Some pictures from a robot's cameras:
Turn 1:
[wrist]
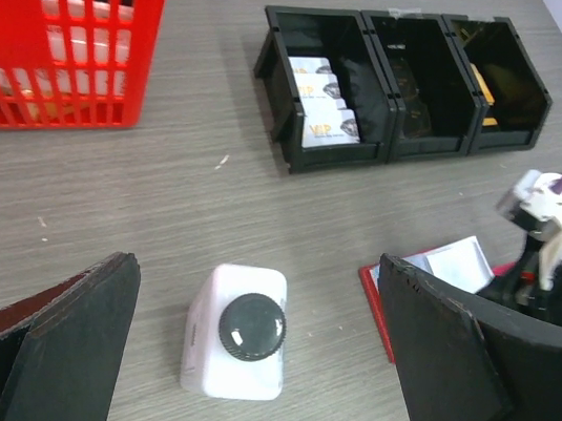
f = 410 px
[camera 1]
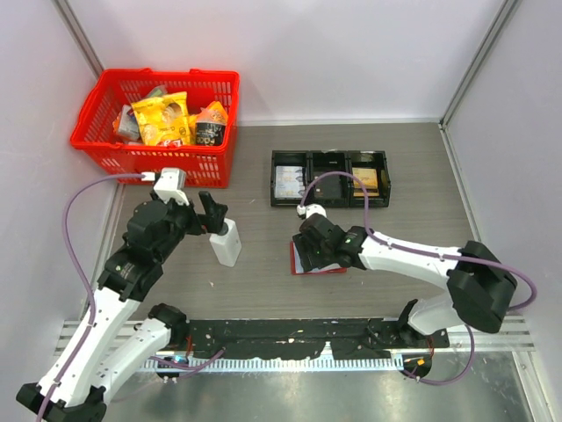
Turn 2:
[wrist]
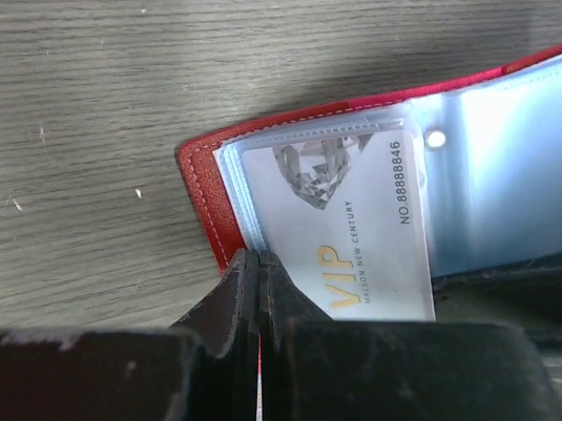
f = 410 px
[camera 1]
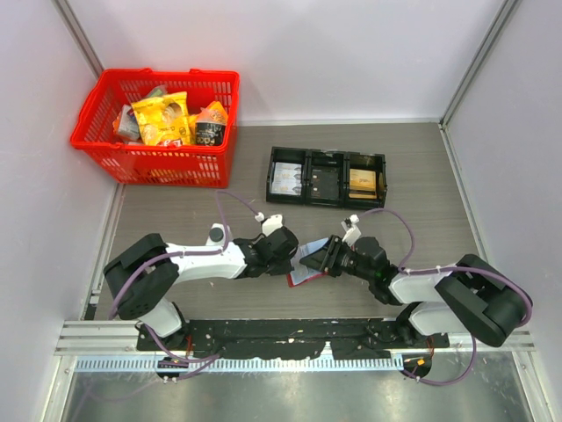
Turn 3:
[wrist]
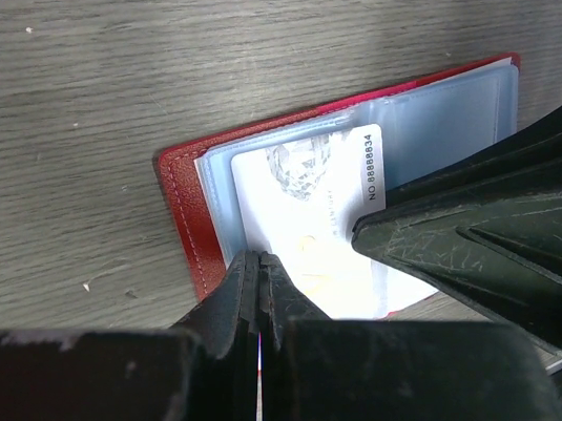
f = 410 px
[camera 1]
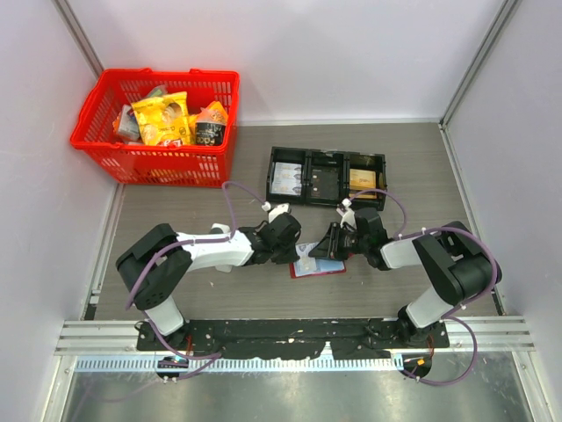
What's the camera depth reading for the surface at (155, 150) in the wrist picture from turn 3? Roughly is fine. 13 centimetres
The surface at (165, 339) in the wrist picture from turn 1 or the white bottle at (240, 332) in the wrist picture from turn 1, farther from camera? The surface at (165, 339) in the wrist picture from turn 1
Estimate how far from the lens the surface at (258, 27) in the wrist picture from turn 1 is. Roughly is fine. 54 centimetres
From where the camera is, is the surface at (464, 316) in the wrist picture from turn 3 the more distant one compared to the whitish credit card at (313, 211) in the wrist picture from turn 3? Yes
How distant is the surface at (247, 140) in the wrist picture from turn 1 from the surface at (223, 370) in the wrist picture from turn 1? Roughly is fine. 30 centimetres
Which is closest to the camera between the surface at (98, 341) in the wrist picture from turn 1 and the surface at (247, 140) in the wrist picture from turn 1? The surface at (98, 341) in the wrist picture from turn 1
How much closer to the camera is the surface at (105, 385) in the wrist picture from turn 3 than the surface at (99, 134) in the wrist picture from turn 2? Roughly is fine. 9 centimetres
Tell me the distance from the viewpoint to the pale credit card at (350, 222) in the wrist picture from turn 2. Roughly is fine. 14 centimetres
